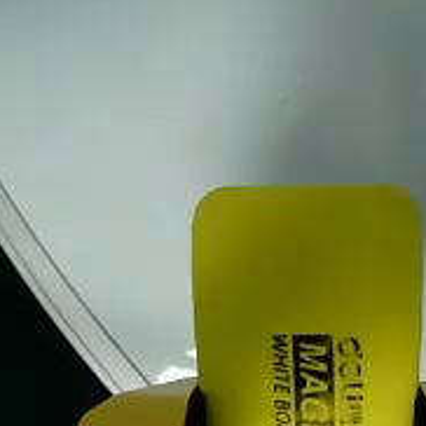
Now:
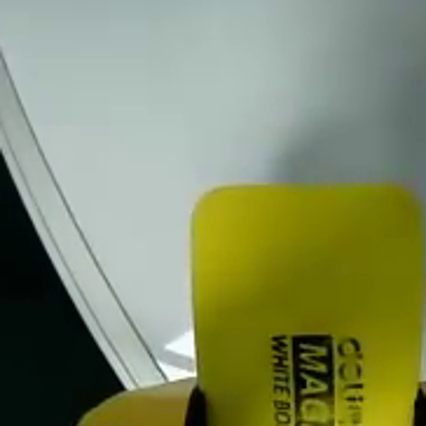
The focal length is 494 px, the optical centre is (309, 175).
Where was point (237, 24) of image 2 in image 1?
[195, 38]
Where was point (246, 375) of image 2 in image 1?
moved
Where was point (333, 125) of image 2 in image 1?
[299, 124]
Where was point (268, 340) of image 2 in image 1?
moved
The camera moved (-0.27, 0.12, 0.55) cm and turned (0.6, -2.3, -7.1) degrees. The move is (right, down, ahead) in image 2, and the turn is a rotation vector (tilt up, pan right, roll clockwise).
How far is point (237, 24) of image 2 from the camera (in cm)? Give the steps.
In image 1: (195, 38)
Lens distortion: too large to triangulate
Depth ≈ 18.2 cm
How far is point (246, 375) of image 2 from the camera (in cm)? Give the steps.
In image 1: it moved, so can't triangulate
Depth ≈ 9.0 cm
